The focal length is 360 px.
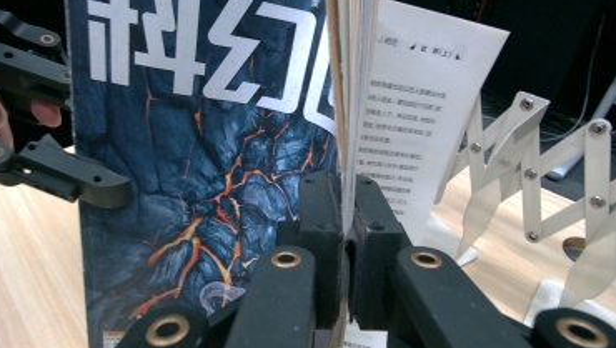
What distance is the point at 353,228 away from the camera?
0.285 ft

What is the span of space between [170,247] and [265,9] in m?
0.119

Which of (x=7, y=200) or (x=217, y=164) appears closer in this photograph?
(x=217, y=164)

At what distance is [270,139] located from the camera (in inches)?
6.45

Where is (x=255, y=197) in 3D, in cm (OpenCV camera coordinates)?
(-2.5, 1.1, 17.2)

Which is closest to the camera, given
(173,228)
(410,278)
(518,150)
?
(410,278)

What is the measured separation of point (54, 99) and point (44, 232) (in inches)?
9.55

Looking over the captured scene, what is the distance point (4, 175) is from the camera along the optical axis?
138 mm

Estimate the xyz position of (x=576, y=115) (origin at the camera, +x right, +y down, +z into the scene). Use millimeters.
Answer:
(1396, -302, 1889)

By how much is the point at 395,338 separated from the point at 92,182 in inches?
5.02

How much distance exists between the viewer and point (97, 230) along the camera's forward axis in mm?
170

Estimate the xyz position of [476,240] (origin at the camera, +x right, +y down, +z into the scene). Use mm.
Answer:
(171, 67, 366)

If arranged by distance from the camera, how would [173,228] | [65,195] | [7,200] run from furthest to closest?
1. [7,200]
2. [173,228]
3. [65,195]

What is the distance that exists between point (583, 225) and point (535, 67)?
5.138ft

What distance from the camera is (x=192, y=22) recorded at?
145mm

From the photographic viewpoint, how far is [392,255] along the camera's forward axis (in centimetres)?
7.7

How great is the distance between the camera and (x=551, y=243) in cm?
37.0

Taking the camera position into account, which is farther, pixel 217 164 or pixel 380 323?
pixel 217 164

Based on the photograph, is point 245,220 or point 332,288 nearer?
point 332,288

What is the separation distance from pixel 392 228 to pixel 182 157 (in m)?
0.115

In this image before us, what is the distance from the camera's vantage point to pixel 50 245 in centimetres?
33.5

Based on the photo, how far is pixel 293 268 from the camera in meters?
0.068

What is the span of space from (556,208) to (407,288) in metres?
0.442
